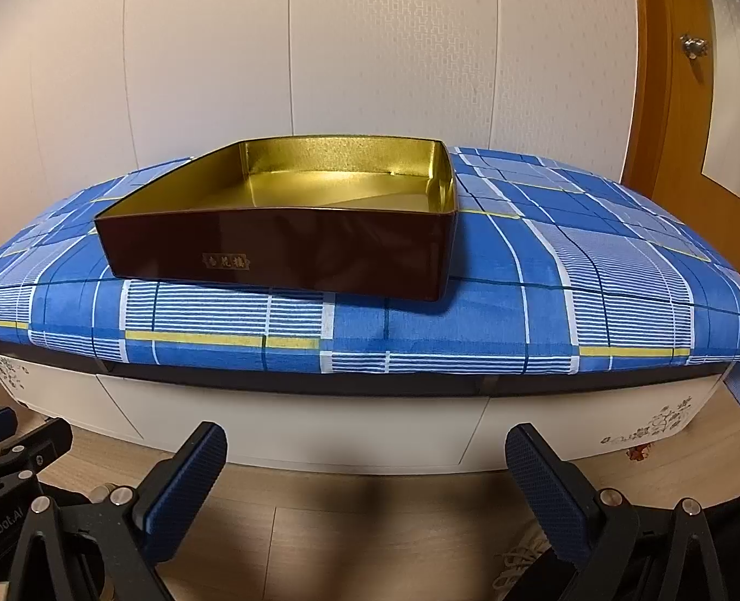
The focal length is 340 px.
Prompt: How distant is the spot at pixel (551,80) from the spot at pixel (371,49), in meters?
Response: 0.352 meters

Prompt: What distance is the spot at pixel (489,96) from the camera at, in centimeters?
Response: 52.5 centimeters

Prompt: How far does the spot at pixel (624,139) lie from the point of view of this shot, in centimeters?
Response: 53.6 centimeters

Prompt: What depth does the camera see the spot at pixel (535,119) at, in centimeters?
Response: 54.5 centimeters

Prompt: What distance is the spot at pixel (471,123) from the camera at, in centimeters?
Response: 56.4 centimeters

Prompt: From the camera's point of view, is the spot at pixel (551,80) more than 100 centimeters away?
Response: no

